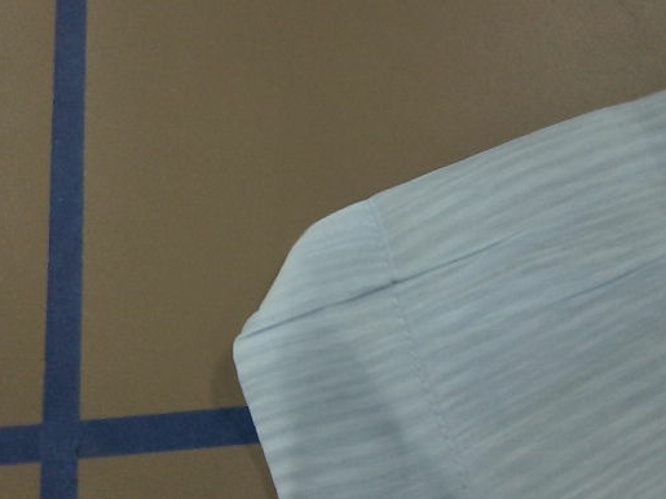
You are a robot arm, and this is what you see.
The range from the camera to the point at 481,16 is 19 centimetres.
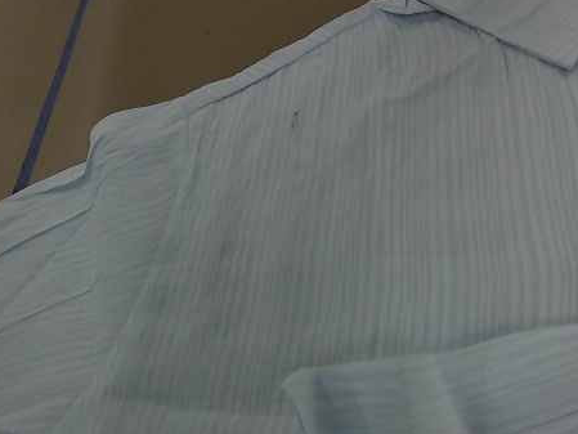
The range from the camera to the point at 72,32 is 47 centimetres.
